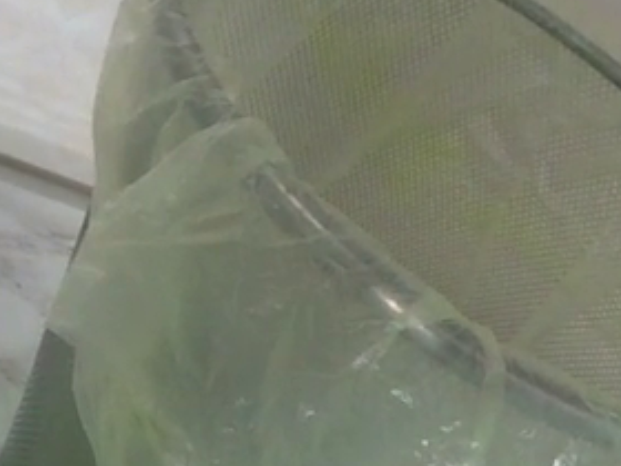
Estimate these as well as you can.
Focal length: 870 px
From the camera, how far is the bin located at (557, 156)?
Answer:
Maybe 40.6 cm.
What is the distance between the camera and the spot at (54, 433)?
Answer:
31.8 cm or so.
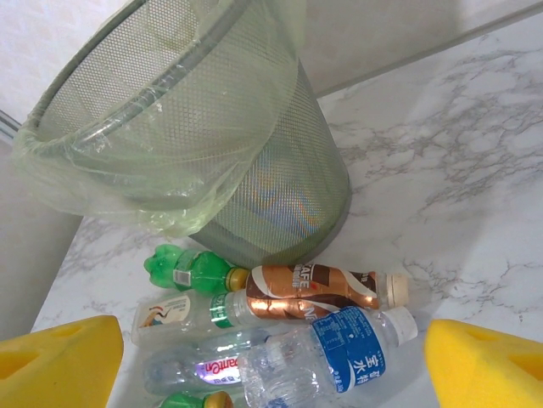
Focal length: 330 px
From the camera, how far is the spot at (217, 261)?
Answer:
Maybe 43.4 cm.
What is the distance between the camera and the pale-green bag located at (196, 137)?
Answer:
23.7 cm or so.
